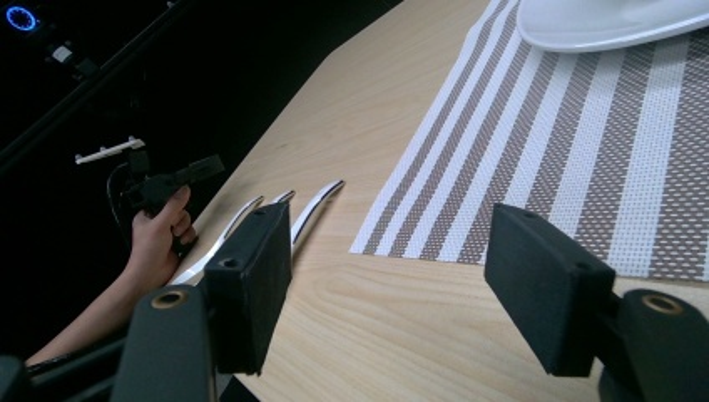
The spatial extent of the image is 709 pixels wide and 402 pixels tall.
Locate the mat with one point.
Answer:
(584, 151)

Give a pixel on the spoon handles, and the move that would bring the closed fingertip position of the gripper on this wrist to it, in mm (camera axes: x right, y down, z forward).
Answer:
(318, 205), offset (-37, -3, 181)

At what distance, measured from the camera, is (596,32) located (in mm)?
173

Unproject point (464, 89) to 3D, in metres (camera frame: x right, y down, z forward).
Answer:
(0.079, -0.079, 0.259)

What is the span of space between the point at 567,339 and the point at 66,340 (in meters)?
0.511

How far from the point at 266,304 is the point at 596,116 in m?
0.159

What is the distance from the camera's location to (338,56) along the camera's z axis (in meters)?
0.723

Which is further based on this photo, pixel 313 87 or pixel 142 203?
pixel 313 87

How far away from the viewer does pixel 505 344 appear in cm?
12.0

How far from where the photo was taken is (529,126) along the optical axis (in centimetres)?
18.4

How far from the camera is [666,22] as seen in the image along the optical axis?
14.1 cm

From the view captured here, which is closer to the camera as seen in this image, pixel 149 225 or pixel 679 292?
pixel 679 292

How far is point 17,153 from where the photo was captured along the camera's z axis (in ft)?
2.989

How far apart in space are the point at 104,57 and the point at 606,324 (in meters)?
1.301

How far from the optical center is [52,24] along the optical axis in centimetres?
95.7

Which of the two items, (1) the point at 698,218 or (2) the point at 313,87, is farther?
(2) the point at 313,87

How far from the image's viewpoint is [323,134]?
426 millimetres

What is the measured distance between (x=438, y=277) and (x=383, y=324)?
3.3 centimetres

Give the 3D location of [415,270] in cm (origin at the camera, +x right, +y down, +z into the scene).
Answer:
(2.9, 3.3, 17.3)
